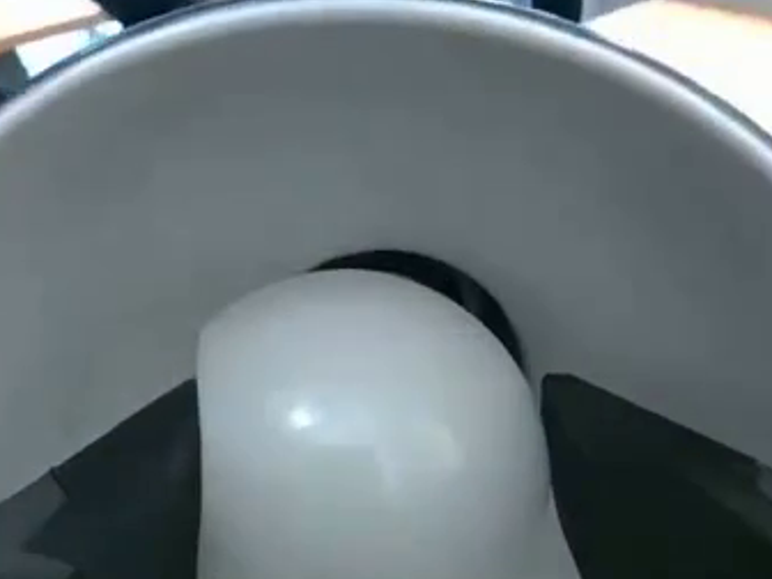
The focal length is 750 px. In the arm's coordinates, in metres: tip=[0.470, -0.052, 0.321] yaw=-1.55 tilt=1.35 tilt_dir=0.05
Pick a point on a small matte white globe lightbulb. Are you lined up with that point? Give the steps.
Small matte white globe lightbulb: at (373, 460)
Where the gripper would land, going straight down: (406, 415)
Offset right in the image ≈ -0.004 m
Offset up in the image ≈ -0.018 m
Image right, in the arm's axes = (cos(yaw), sin(yaw)) = (cos(-1.55), sin(-1.55)) = (0.021, -1.000)
Image up, in the arm's axes = (-sin(yaw), cos(yaw)) = (1.000, 0.021)
Move = offset right × image right + offset up × image up = -0.004 × (0.021, -1.000) + (-0.018) × (1.000, 0.021) = (-0.018, 0.004) m
New position = tip + move = (0.470, -0.052) + (-0.018, 0.004) = (0.452, -0.048) m
Distance to move = √((-0.018)² + 0.004²) = 0.018 m
Lined up (within 0.02 m)? 0.018 < 0.02, so yes
